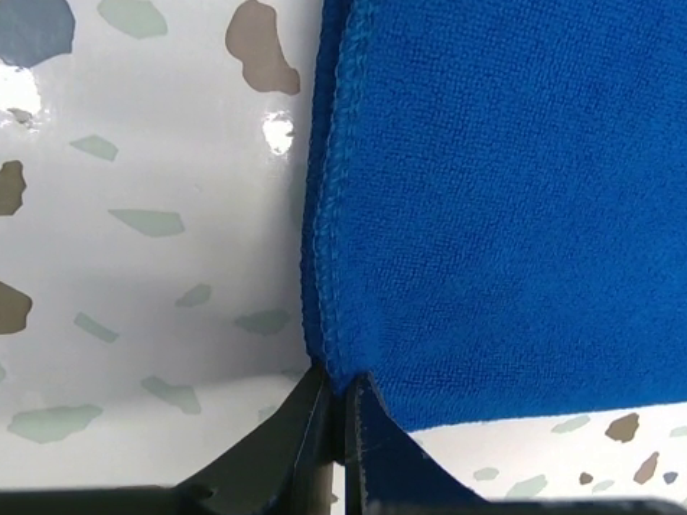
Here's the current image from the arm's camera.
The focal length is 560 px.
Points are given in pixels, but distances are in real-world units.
the point at (124, 385) to the point at (61, 157) dist:
59 mm
the point at (129, 209) to the point at (231, 68) dist:
37 mm
the point at (305, 157) to the point at (315, 432) dist:
61 mm
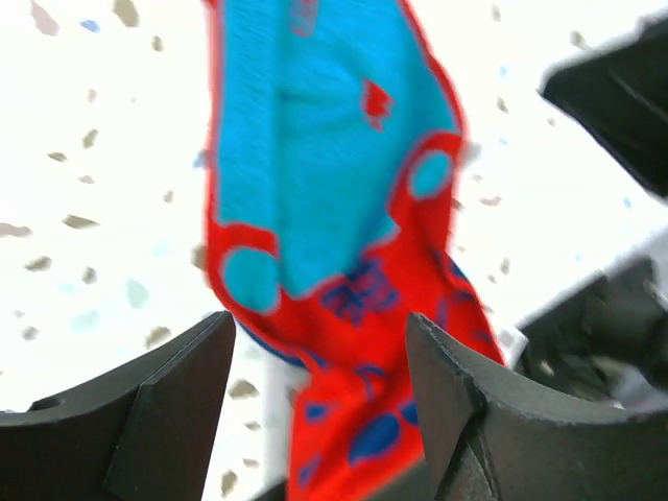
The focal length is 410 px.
the point at (29, 395) to the point at (525, 295) dist:
386 mm
the point at (340, 237) to the point at (566, 41) dist:
281 mm
the point at (338, 195) to the point at (265, 327) dist:
103 mm
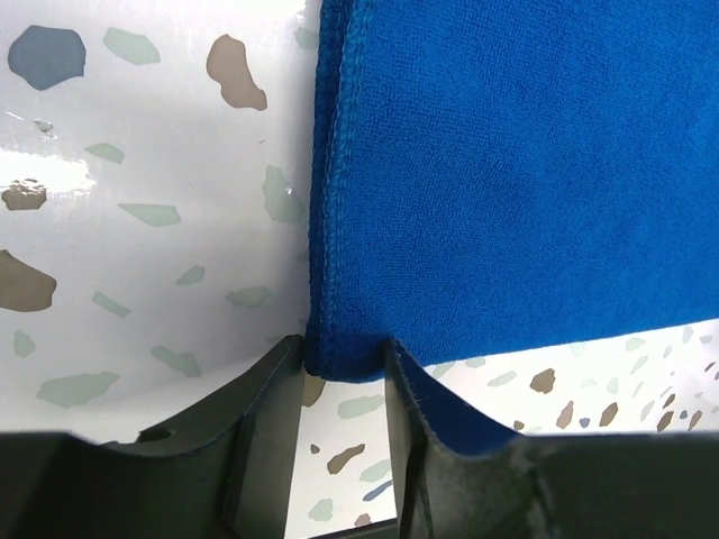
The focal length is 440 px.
the point at (463, 94) to the point at (692, 244) dist:
151 mm
the point at (69, 38) to the point at (510, 240) dist:
140 mm
the point at (58, 478) to the point at (154, 359) dist:
115 mm
